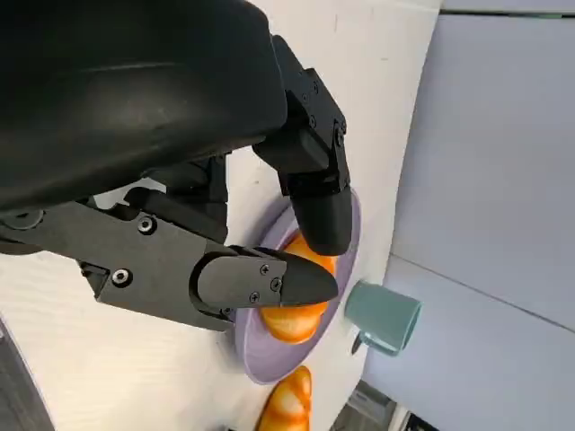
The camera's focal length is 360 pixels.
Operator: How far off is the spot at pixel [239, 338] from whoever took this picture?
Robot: 27.1 cm.
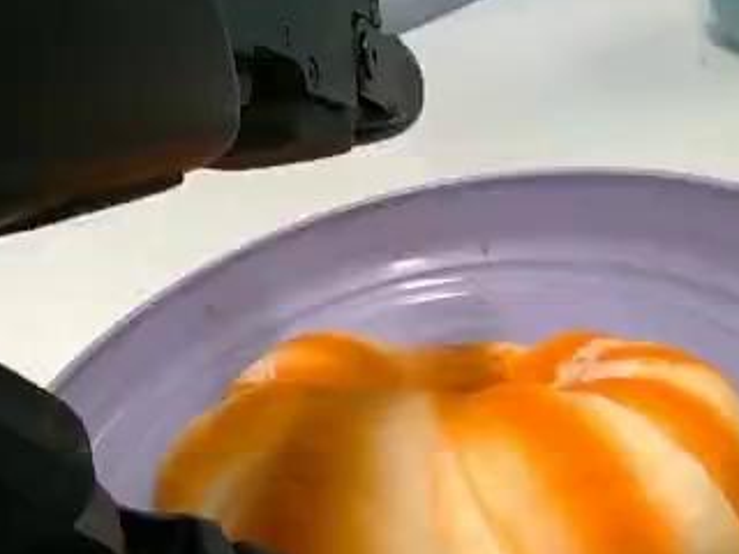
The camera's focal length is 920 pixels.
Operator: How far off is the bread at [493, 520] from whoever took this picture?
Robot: 13.6 cm.
